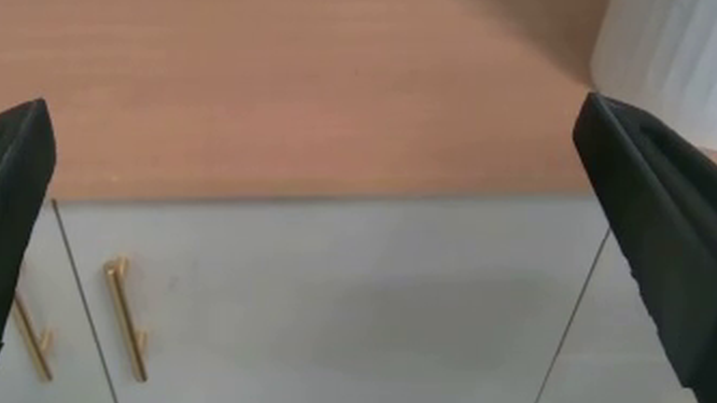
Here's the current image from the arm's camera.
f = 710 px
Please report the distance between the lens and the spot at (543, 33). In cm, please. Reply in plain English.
The spot at (543, 33) lies at roughly 60.4 cm from the camera.
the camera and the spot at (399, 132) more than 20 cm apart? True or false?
True.
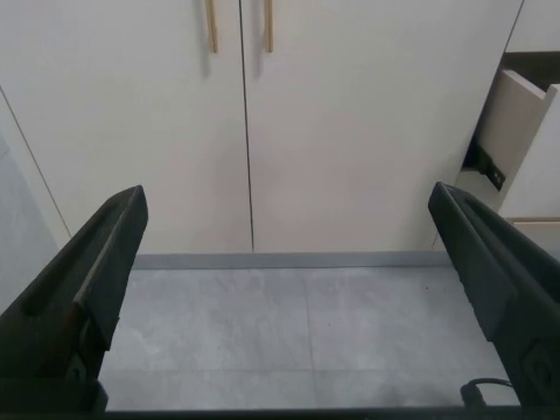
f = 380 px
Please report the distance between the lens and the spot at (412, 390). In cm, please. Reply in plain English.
The spot at (412, 390) lies at roughly 80.1 cm from the camera.
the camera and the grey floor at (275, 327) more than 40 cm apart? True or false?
True.
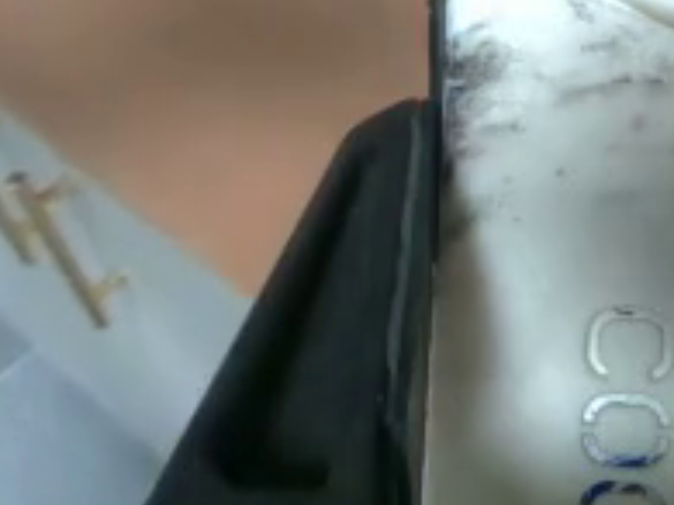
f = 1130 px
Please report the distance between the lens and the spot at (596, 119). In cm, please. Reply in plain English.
The spot at (596, 119) lies at roughly 13.2 cm from the camera.
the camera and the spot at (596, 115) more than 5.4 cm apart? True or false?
True.
